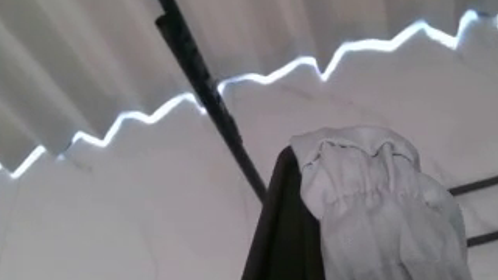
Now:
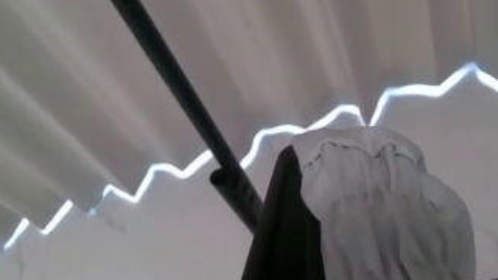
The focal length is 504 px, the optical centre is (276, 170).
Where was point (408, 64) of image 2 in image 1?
[361, 18]
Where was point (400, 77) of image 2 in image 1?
[355, 31]
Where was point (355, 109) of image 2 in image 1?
[313, 61]
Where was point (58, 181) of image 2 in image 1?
[32, 125]
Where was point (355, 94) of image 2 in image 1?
[313, 46]
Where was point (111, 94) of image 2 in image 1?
[83, 33]
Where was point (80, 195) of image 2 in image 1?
[51, 140]
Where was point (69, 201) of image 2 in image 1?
[40, 146]
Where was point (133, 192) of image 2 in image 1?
[102, 137]
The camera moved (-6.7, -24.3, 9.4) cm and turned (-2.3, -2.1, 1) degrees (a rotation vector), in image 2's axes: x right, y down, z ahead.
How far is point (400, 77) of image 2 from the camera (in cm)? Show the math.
Match in image 1: (355, 31)
Lens distortion: small
With the camera's turn undone = (355, 31) rotated by (2.3, 2.1, -1) degrees = (372, 6)
Shift in y = 6 - 77 = -71 px
Pixels from centre = 6 - 170 = -164 px
Depth = (focal length * move down - pixels from centre * move ahead) / shift = (504 * (-24.3) - (-164) * 9.4) / (-71) = (-12247.2 - (-1541.6)) / (-71) = -10705.6 / (-71) = 150.8 cm
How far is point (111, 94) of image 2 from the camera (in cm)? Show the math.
Match in image 1: (83, 33)
Lens distortion: small
With the camera's turn undone = (83, 33) rotated by (2.3, 2.1, -1) degrees = (99, 16)
Shift in y = 16 - 94 = -78 px
Pixels from centre = 16 - 170 = -154 px
Depth = (focal length * move down - pixels from centre * move ahead) / shift = (504 * (-24.3) - (-154) * 9.4) / (-78) = (-12247.2 - (-1447.6)) / (-78) = -10799.6 / (-78) = 138.5 cm
